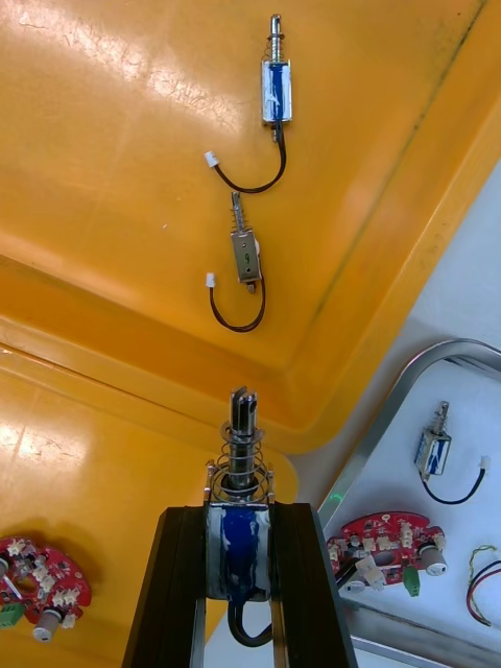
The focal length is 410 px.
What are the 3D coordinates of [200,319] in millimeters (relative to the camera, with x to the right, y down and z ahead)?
(-26, -3, 267)

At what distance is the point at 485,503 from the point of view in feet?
1.044

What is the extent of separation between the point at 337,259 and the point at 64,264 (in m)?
0.171

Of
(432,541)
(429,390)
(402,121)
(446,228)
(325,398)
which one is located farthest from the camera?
(432,541)

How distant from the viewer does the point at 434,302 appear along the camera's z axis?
0.895ft

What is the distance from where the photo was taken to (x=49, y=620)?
0.314m

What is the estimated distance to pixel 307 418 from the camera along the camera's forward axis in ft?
0.738

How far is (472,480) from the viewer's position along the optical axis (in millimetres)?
311

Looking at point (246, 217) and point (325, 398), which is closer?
point (325, 398)

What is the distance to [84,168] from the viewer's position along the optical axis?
0.238 meters

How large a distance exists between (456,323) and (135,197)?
22.5cm

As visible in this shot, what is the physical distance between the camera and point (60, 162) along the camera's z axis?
236 millimetres

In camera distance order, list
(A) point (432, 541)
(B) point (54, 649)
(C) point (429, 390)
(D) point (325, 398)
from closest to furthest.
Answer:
(D) point (325, 398), (C) point (429, 390), (A) point (432, 541), (B) point (54, 649)

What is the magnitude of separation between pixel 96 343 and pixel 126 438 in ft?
0.351

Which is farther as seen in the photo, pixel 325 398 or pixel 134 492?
pixel 134 492

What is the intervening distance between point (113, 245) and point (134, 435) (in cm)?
13.3

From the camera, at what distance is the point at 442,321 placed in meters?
0.277

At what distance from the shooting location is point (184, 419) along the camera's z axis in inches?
8.52

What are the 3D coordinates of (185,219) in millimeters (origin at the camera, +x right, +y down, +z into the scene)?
(-33, -63, 249)

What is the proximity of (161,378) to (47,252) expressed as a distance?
114mm

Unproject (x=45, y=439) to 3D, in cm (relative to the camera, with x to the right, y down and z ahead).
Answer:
(-13.8, 8.2, 28.8)

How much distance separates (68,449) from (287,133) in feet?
0.839

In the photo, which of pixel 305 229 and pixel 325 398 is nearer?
pixel 325 398
